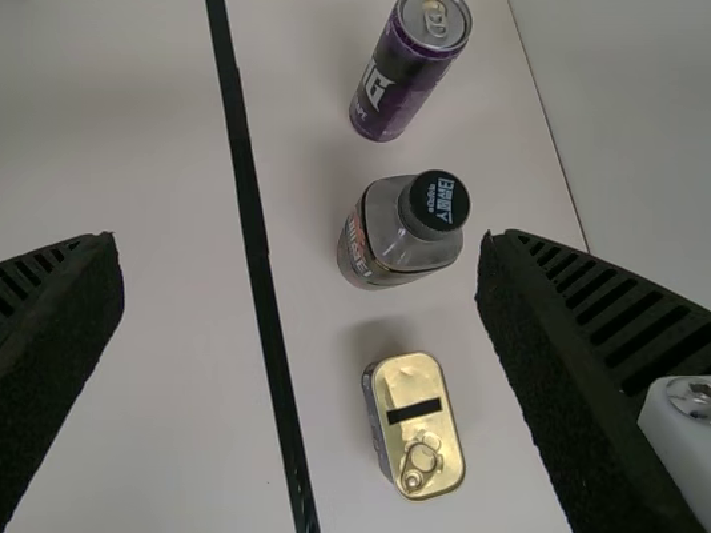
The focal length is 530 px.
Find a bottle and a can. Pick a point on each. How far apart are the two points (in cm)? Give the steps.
Bottle: pixel (400, 236), depth ≈ 32.6 cm
Can: pixel (430, 23), depth ≈ 35.7 cm
Offset in the image plane ≈ 14.6 cm
Depth offset = 35.7 − 32.6 = 3.1 cm
Total distance = √(offset in the image plane² + depth offset²) = √(14.6² + 3.1²) = 14.9 cm
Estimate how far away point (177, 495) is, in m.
0.381
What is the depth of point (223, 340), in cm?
41.8
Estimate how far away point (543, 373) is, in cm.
8.2
